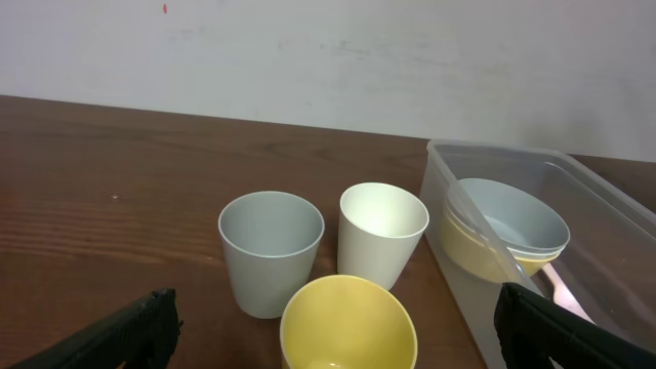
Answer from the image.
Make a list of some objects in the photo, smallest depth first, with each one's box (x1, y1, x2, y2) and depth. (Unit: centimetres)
1. yellow cup: [280, 275, 417, 369]; 22.4 cm
2. gray cup: [218, 192, 324, 319]; 29.9 cm
3. white cup: [338, 182, 429, 290]; 32.6 cm
4. gray plastic bin: [420, 140, 656, 368]; 33.3 cm

